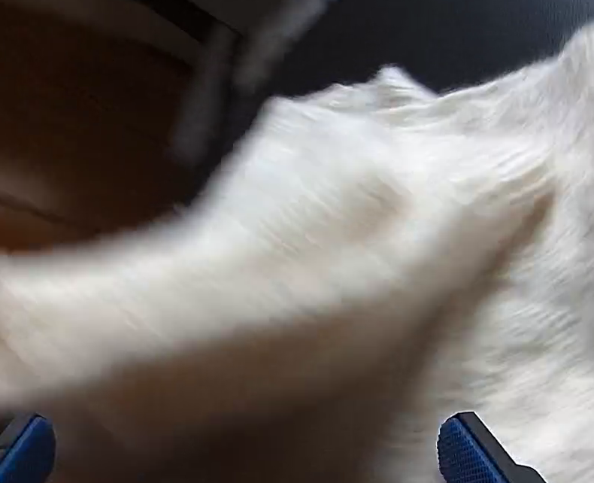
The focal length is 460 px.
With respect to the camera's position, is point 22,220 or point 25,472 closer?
point 25,472

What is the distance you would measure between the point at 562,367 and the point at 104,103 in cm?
164.1

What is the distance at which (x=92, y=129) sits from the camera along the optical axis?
56.56 inches

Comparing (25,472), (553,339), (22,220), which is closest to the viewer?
(25,472)

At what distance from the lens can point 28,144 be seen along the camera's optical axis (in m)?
1.32

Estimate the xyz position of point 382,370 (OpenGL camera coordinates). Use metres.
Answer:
(0.026, -0.039, -0.135)

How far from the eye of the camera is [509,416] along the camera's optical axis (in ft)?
0.36

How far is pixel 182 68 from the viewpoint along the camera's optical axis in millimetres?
1665

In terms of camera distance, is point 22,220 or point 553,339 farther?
point 22,220

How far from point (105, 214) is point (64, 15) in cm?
81.9

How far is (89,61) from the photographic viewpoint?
4.853ft

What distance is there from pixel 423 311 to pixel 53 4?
1794 millimetres

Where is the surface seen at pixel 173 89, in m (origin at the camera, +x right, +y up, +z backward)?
(-0.449, 0.573, -1.626)

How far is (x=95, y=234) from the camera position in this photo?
4.486ft

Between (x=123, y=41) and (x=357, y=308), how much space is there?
1756 mm

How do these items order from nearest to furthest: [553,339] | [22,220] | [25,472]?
[25,472] < [553,339] < [22,220]

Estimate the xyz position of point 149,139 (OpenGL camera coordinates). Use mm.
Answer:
(-509, 362, -1537)

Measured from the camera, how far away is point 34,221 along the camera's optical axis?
127.6 centimetres

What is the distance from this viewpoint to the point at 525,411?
0.354ft

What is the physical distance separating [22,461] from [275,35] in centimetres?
82.8

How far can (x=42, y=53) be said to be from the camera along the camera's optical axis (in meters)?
1.40

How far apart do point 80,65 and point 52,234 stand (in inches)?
25.26
